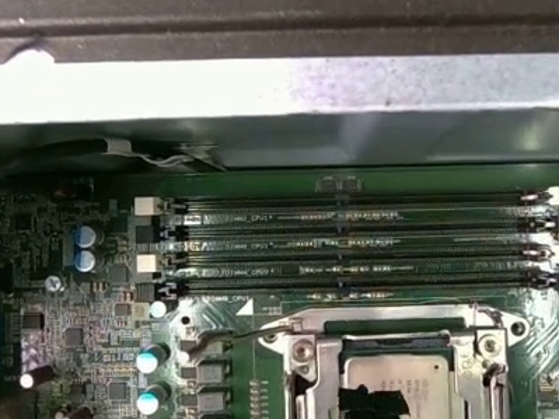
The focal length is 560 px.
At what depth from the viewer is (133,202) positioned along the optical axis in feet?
0.717

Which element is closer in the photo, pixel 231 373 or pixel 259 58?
pixel 259 58

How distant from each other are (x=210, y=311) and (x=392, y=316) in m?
0.069

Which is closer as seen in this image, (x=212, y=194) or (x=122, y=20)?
(x=122, y=20)

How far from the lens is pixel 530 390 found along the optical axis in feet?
0.663

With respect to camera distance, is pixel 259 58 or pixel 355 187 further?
pixel 355 187

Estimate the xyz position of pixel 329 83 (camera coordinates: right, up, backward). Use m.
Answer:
(0.006, 0.015, -0.064)

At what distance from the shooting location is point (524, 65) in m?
0.062

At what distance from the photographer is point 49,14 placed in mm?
66

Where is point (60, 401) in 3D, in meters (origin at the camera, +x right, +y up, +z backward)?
(-0.083, -0.073, -0.220)

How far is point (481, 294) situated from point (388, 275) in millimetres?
36

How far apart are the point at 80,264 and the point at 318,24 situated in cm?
17.3

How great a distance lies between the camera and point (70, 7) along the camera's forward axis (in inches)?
2.57

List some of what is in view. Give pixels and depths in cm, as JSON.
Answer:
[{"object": "case wall", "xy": [336, 11], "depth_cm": 6.2}, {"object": "cpu cover", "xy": [306, 397], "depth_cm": 20.3}]

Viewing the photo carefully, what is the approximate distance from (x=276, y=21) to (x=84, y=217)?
176mm

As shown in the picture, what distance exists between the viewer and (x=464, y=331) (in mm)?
200

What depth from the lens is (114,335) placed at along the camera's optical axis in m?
0.219

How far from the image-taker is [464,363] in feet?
0.649
